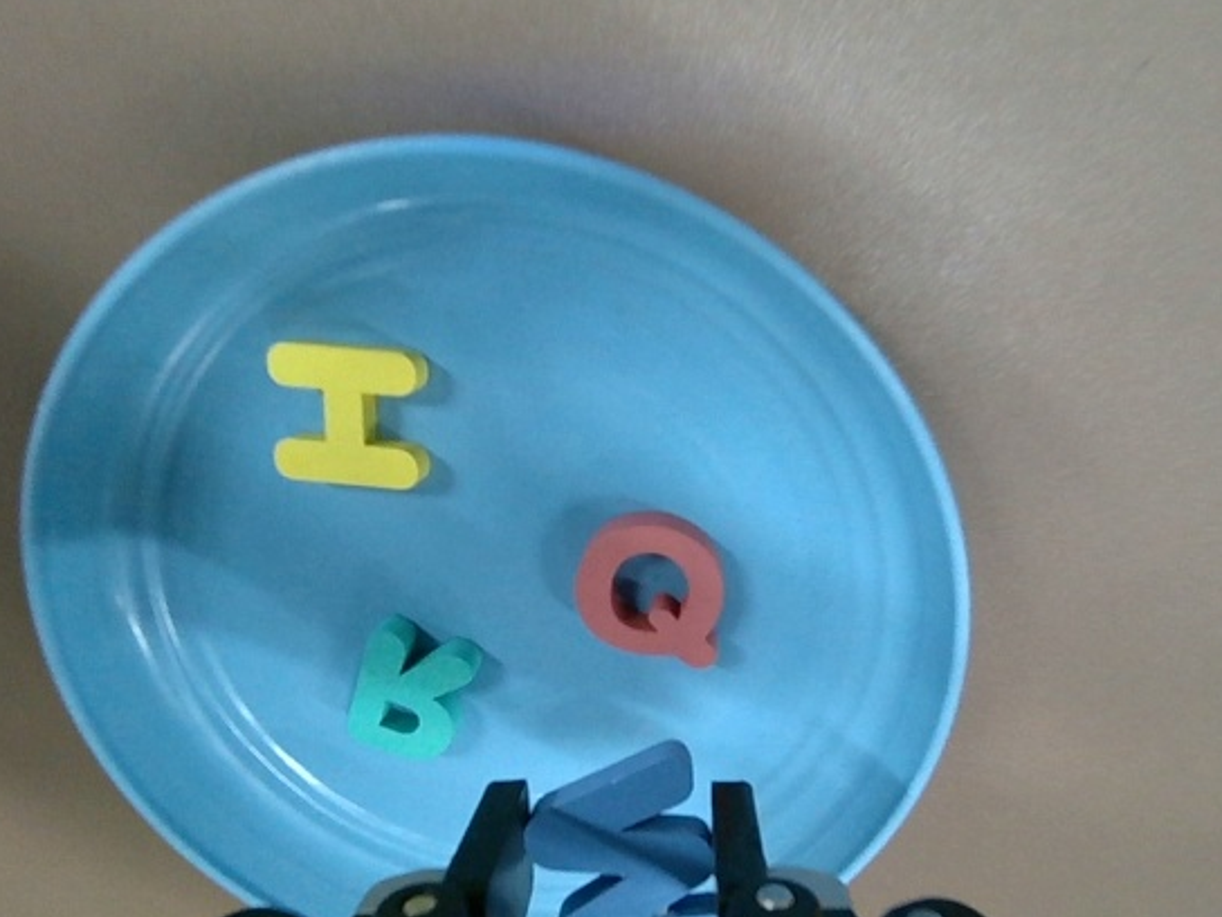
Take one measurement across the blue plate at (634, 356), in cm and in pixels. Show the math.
Actual size ≈ 18.7 cm
Edge pixels: (25, 565), (944, 477)
Size in pixels = √((944 − 25)² + (565 − 477)²) = 923 px
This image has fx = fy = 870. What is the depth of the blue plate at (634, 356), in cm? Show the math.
Depth = focal length × actual size ÷ size in pixels = 870 × 18.7 ÷ 923 = 17.6 cm
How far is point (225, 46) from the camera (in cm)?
16.6
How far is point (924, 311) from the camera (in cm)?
17.7
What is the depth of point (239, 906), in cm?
24.4
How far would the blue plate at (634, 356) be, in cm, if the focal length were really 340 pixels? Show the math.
Depth = focal length × actual size ÷ size in pixels = 340 × 18.7 ÷ 923 = 6.9 cm
